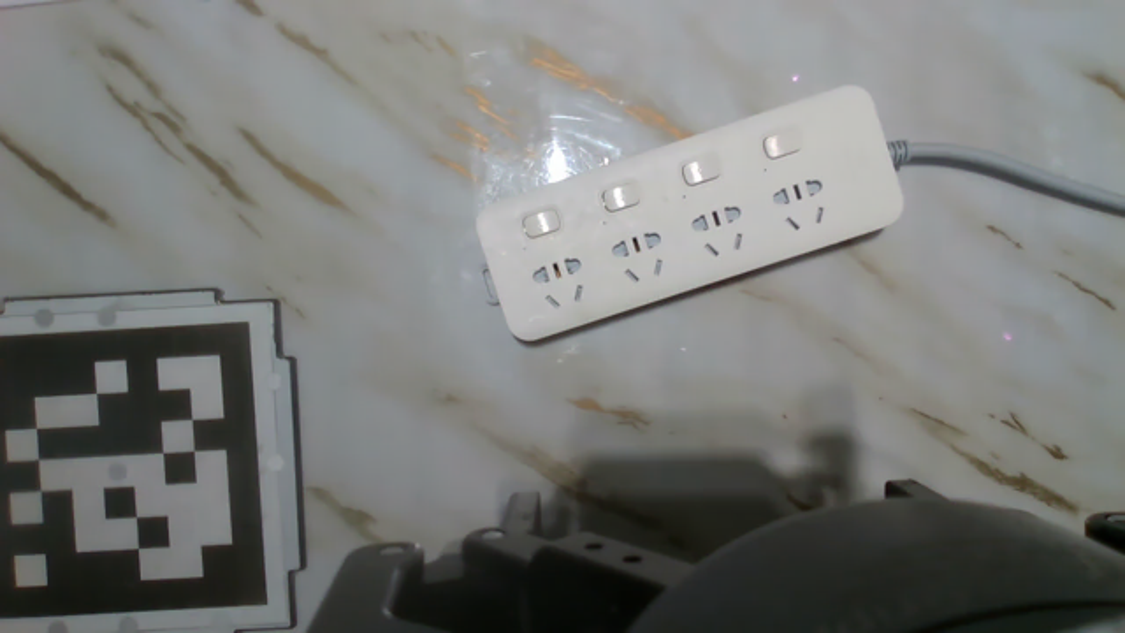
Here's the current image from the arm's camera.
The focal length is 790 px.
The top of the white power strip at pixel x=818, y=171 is 1in above the table.
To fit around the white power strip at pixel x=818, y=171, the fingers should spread 3in.
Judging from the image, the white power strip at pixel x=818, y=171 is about 8in long.
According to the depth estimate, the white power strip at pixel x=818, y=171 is 16in from the camera.
